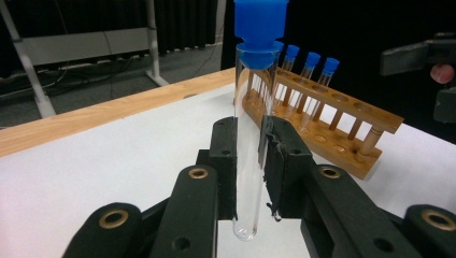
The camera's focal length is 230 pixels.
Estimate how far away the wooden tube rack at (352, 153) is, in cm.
32.1
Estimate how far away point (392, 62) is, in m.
0.238
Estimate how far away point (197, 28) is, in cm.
244.5
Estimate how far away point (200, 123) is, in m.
0.376
